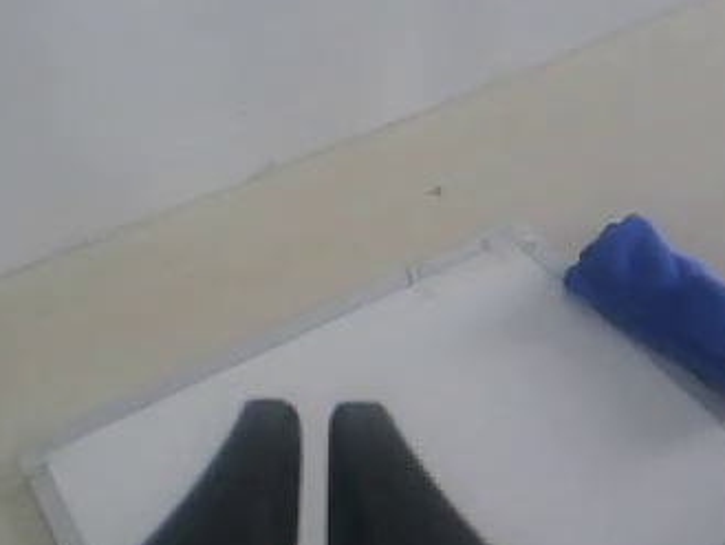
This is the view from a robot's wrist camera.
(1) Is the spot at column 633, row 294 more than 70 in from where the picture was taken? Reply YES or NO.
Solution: NO
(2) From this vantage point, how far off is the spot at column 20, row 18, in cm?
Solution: Around 69.7 cm
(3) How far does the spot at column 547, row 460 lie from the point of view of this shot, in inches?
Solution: Around 26.6 in
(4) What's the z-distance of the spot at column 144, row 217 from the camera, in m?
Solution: Around 0.856 m
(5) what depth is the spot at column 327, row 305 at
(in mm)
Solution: Around 781 mm
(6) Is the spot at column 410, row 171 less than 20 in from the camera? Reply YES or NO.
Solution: NO
